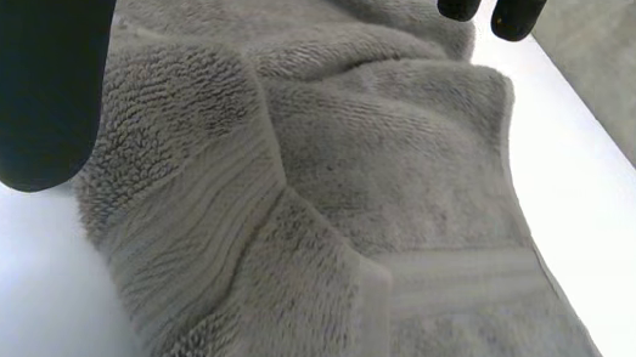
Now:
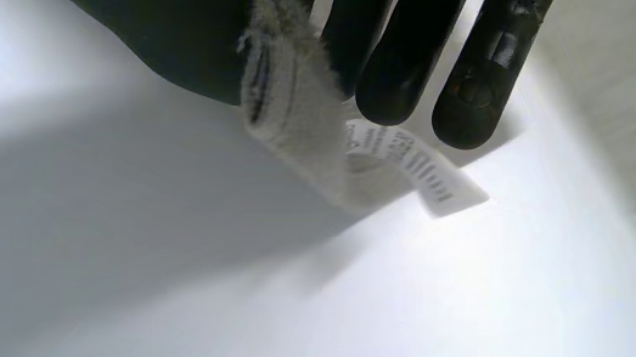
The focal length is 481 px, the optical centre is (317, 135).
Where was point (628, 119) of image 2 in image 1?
out of view
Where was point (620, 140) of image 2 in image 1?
out of view
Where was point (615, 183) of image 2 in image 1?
out of view
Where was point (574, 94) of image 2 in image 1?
out of view
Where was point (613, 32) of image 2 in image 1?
out of view
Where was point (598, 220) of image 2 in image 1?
out of view
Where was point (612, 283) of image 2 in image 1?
out of view
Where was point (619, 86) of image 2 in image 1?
out of view
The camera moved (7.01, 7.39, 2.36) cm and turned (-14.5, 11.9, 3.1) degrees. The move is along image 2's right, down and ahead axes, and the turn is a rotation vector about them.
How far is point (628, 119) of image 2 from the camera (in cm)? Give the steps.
Same point in image 1: out of view, so can't triangulate
Depth by eye ~ 56.6 cm
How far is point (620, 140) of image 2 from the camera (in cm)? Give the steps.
Same point in image 1: out of view, so can't triangulate
Depth by eye ~ 57.6 cm
